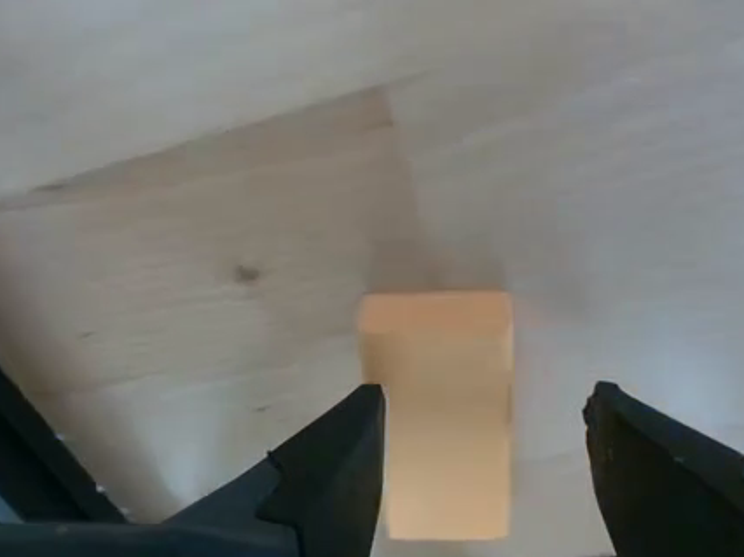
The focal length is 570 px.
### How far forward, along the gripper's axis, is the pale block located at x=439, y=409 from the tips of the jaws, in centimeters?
0.6

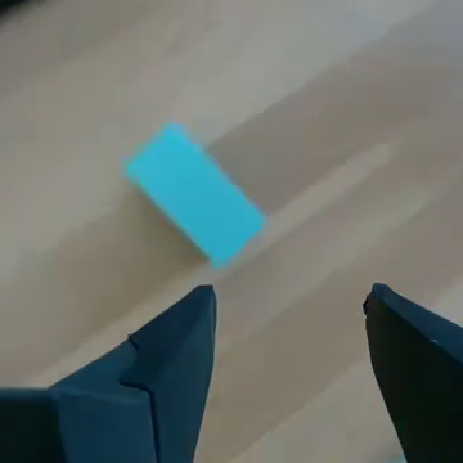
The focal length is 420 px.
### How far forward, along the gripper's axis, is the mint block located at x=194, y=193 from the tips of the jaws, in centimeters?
8.7

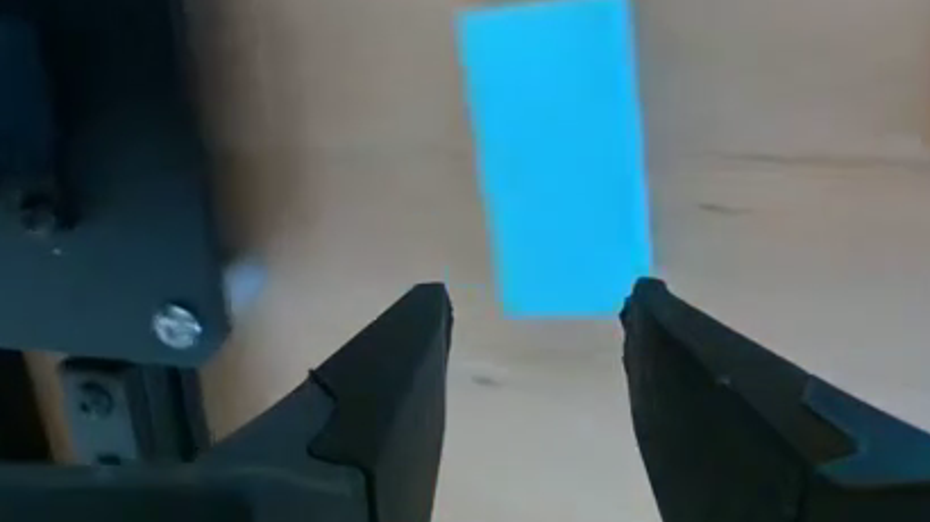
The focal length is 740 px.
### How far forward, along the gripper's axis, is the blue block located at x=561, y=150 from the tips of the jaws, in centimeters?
3.3

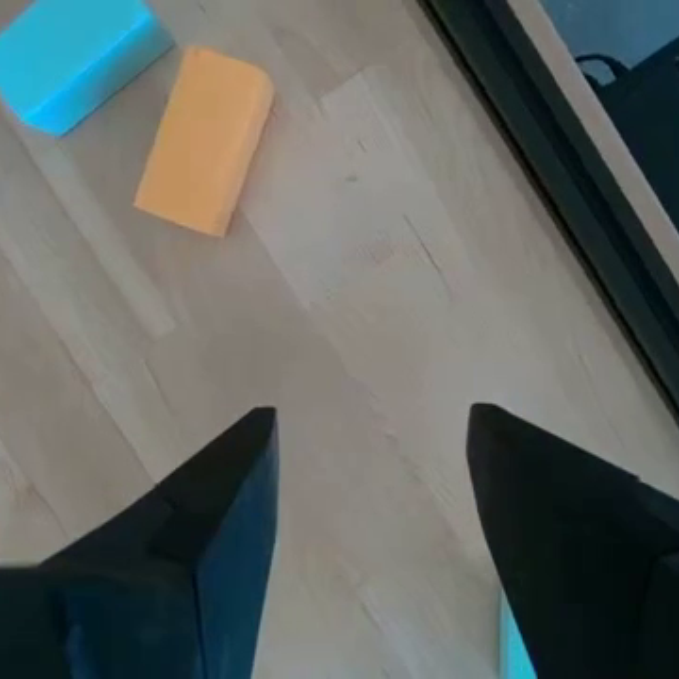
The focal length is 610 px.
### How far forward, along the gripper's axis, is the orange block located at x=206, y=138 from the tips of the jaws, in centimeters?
13.0

